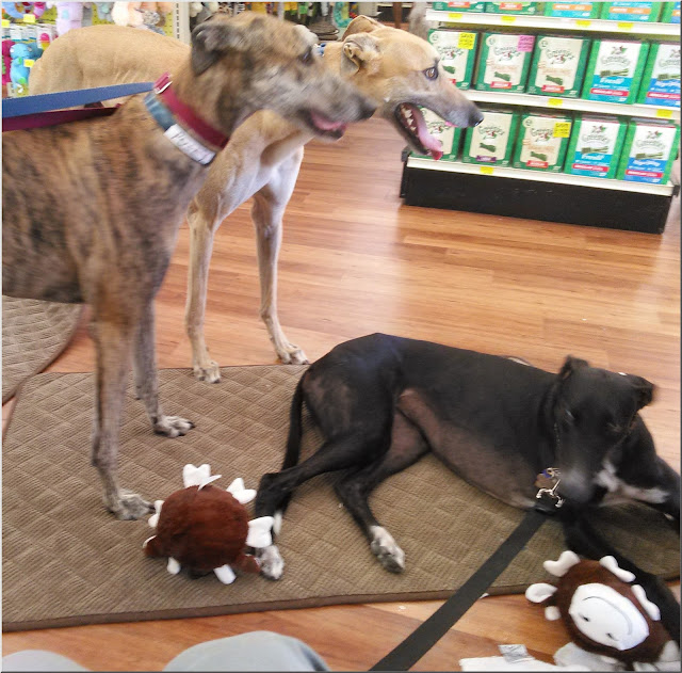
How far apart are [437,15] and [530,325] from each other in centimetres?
195

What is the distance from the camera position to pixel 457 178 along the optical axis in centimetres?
403

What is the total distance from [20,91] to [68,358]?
7.94 feet

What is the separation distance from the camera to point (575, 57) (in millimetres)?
3674

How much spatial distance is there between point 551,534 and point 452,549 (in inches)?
11.1

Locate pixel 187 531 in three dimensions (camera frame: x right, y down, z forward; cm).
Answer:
(-35, 44, 157)

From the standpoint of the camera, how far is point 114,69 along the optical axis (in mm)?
2355

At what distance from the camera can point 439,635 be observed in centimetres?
131

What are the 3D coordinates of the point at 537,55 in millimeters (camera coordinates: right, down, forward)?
(1064, -1517, 3730)

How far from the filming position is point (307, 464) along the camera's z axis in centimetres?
184

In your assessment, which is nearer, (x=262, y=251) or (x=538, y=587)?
(x=538, y=587)

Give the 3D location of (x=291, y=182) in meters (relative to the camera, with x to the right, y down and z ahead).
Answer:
(-0.18, -0.54, 2.44)

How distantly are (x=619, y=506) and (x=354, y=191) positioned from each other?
2840 millimetres

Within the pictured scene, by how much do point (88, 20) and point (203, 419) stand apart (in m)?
3.02

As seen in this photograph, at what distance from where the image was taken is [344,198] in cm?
417

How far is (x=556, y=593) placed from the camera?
5.12ft

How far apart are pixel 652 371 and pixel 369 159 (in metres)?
2.94

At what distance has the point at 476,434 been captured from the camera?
6.24 feet

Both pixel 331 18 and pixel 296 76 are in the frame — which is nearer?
pixel 296 76

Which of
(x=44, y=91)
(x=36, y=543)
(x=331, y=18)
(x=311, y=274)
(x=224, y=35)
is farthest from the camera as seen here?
(x=331, y=18)

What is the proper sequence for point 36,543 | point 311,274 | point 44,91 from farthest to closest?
point 311,274
point 44,91
point 36,543

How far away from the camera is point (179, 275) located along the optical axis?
314 centimetres

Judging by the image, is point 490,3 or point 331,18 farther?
point 331,18
